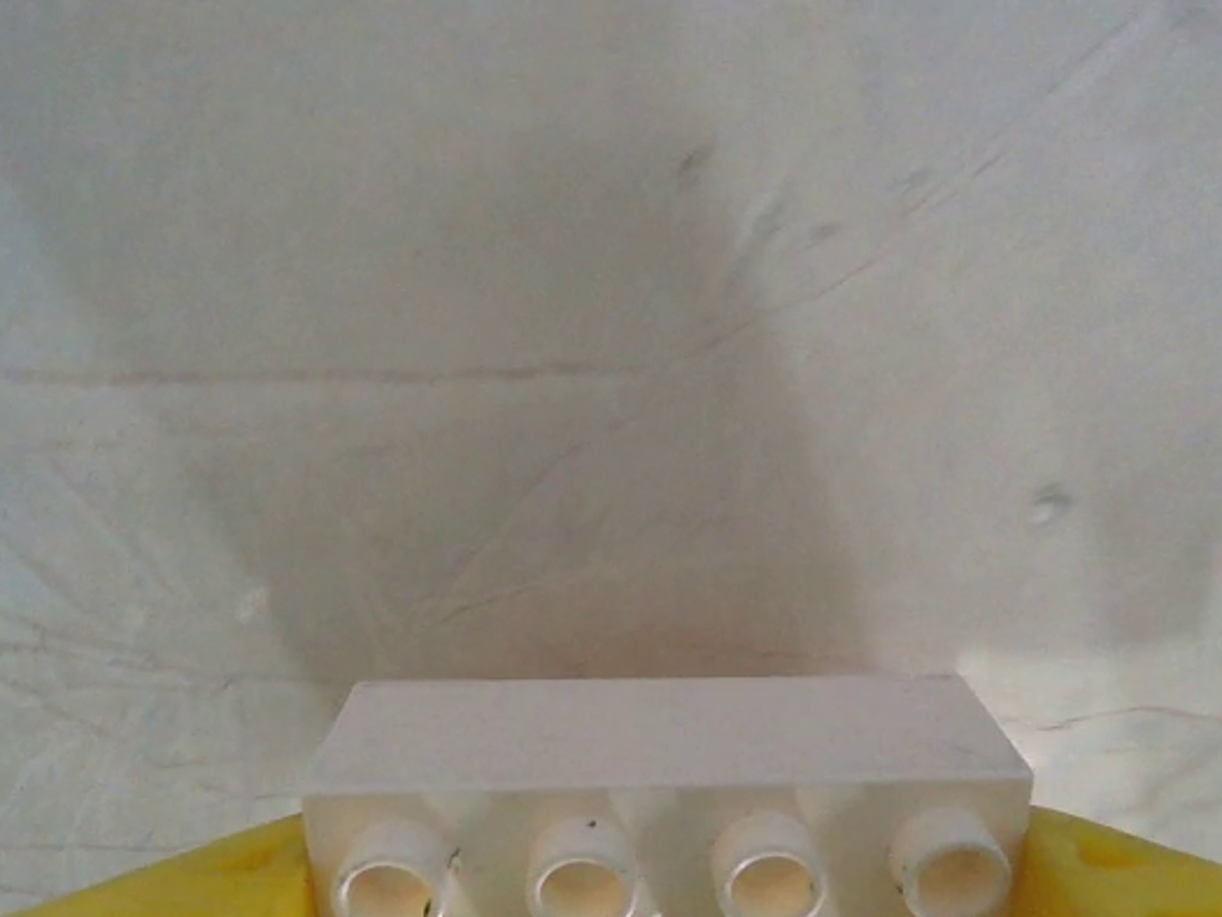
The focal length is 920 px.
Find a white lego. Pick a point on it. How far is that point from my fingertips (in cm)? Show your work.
Where the fingertips would meet: pixel (669, 865), depth ≈ 9.3 cm
White lego: pixel (666, 762), depth ≈ 8.2 cm
Forward = object depth - fingertip depth = 8.2 - 9.3 = -1.1 cm
Right of the fingertips ≈ 0.0 cm
Down from the fingertips ≈ -1.3 cm
Total distance = sqrt(forward^2 + right^2 + down^2) = sqrt((-1.1)^2 + 0.0^2 + (-1.3)^2) = 1.7 cm
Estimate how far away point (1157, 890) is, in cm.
7.2
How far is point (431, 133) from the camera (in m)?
0.096
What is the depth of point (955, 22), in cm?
9.8
